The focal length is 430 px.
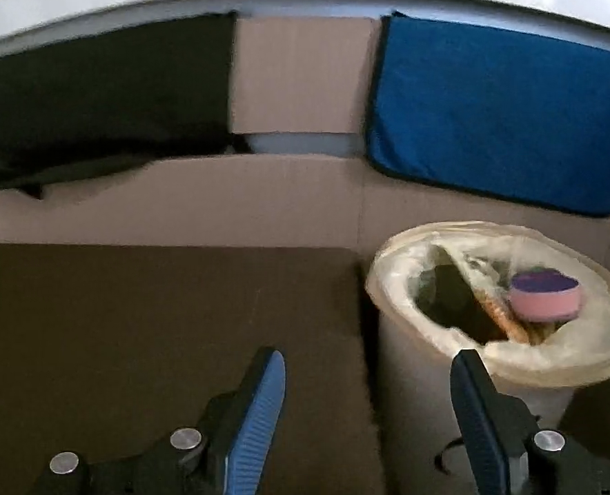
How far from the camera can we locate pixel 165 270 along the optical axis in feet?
1.58

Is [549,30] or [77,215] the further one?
[77,215]

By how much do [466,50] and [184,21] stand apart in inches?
11.92

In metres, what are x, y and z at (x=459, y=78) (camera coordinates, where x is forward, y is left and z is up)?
(0.405, -0.160, 0.181)

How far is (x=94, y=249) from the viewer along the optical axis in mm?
531

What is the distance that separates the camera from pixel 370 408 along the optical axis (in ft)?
1.01

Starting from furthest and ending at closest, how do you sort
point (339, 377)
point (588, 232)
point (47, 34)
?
point (588, 232) → point (47, 34) → point (339, 377)

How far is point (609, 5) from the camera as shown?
32.0cm

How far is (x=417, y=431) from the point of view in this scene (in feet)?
1.22

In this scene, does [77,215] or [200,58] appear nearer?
[200,58]

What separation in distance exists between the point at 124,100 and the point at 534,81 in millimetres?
459

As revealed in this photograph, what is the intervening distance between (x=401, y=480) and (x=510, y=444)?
0.43 meters

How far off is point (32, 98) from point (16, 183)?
0.12 m

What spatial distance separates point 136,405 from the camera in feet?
1.00

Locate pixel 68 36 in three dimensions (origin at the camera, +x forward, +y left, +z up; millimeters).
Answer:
(421, 303, 255)

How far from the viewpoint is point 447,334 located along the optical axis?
1.083 ft

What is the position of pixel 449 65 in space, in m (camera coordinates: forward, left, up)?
(0.399, -0.147, 0.194)

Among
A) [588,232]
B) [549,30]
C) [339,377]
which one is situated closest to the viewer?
[339,377]

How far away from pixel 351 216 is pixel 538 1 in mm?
329

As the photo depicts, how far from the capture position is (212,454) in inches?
2.91

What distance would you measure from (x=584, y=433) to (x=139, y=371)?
723 millimetres

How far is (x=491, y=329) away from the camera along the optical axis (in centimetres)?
36.7

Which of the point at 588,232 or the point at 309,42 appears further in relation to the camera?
the point at 588,232
